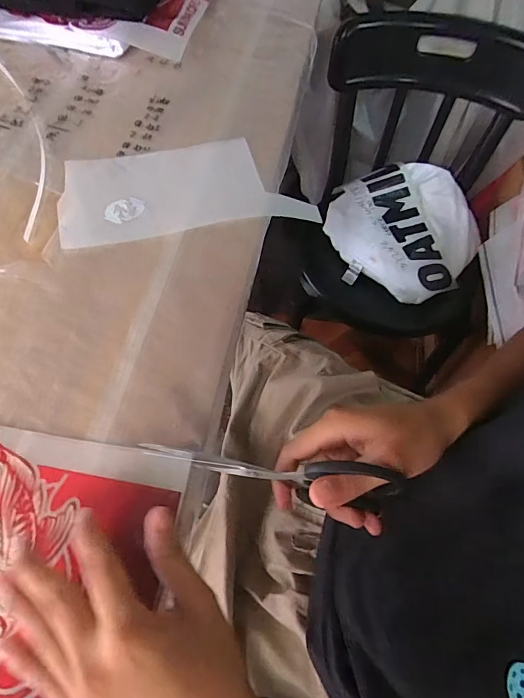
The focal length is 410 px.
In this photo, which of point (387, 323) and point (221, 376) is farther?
point (387, 323)

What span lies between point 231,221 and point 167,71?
10.66 inches

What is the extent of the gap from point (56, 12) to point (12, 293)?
1.391ft

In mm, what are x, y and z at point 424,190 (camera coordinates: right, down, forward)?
(346, -336, 878)

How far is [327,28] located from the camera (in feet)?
2.40

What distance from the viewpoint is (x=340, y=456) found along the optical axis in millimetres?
314

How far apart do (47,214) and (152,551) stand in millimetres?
338

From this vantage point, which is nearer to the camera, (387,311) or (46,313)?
(46,313)

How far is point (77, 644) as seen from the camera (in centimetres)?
21.4

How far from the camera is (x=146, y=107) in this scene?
19.85 inches

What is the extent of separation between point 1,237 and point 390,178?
752 mm

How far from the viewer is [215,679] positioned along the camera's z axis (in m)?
0.22

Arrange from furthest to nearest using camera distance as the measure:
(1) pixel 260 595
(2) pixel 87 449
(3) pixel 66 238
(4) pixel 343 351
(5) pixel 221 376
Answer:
1. (4) pixel 343 351
2. (1) pixel 260 595
3. (3) pixel 66 238
4. (5) pixel 221 376
5. (2) pixel 87 449

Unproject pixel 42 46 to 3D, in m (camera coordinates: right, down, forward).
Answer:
(-0.289, -0.400, 0.546)

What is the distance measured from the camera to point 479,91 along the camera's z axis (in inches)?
29.80

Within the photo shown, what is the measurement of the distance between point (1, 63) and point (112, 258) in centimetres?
35.2

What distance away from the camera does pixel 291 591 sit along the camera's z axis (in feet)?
1.50

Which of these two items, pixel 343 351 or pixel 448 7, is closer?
pixel 448 7

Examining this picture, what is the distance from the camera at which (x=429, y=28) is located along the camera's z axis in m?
0.71

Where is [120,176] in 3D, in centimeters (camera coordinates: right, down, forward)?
(-15.2, -18.6, 44.4)

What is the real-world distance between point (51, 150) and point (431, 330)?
0.70 metres

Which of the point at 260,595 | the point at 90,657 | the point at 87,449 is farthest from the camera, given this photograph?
the point at 260,595

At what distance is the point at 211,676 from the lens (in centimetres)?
21.7
